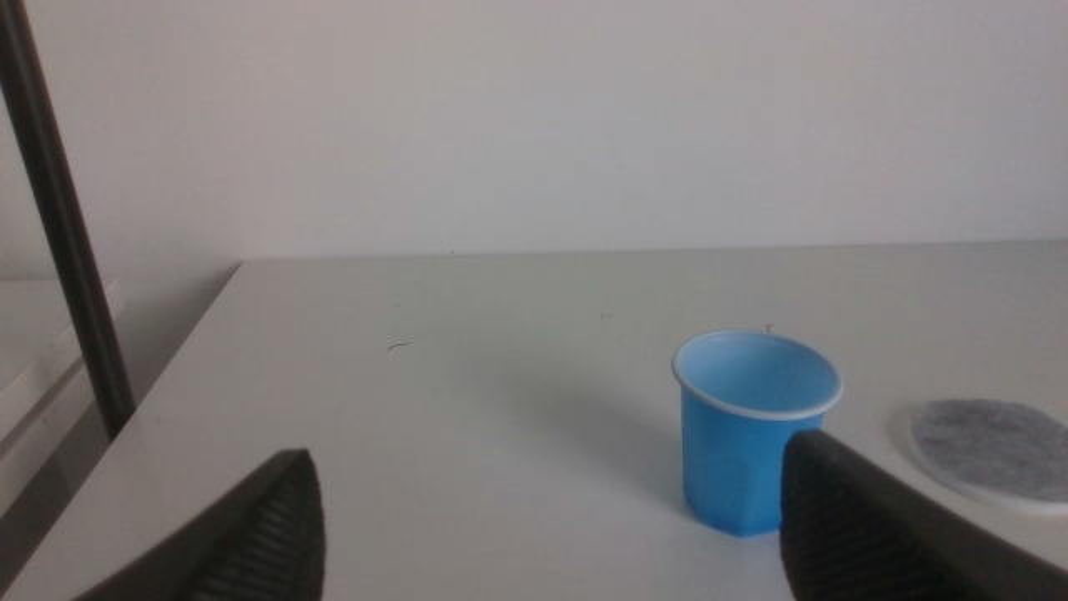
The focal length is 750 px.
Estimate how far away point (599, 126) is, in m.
0.595
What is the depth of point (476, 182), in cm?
61.3
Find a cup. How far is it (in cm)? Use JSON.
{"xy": [755, 429], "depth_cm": 30.9}
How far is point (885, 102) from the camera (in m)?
0.594
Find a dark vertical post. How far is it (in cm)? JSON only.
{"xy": [62, 234], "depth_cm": 38.8}
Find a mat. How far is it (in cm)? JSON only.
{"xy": [995, 449], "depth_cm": 39.1}
